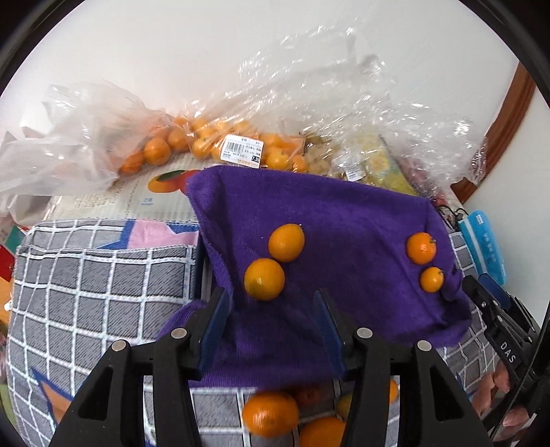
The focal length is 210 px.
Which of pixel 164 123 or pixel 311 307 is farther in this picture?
pixel 164 123

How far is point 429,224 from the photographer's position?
259 millimetres

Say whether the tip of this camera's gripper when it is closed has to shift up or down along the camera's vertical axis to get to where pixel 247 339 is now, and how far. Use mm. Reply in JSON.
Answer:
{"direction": "down", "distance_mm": 48}

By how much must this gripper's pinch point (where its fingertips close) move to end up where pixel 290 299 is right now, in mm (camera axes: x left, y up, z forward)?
(-17, -20, 54)

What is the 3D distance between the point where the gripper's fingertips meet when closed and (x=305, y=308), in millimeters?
67

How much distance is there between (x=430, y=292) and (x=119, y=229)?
377 mm

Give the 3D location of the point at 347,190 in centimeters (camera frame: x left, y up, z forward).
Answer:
(-9.5, 6.0, 24.9)

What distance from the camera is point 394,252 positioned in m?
0.238

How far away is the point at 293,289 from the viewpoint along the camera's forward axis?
0.191 m

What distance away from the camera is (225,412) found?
124 mm

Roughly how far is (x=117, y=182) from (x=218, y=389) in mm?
273

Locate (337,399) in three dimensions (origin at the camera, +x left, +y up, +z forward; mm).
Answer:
(-59, -143, 142)

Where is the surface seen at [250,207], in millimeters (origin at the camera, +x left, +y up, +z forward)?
(23, 34, 228)

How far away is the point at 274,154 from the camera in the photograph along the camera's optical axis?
0.834 ft

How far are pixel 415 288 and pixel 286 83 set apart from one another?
0.308m

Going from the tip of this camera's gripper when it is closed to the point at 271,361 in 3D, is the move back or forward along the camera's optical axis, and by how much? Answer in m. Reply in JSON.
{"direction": "forward", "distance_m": 0.019}

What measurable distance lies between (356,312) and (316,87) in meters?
0.285

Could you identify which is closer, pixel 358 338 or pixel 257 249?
pixel 358 338

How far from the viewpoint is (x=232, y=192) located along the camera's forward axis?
0.222 metres

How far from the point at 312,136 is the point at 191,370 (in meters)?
0.311

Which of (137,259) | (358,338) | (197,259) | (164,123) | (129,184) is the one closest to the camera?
(358,338)

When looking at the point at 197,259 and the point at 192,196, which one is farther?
the point at 192,196

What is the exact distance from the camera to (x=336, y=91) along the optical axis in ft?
0.780

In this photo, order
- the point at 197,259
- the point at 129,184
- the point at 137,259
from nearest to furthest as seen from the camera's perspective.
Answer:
the point at 197,259, the point at 137,259, the point at 129,184

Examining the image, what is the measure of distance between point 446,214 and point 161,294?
46.9cm

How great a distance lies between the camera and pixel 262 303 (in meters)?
0.177

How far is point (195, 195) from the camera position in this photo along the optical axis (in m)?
0.188
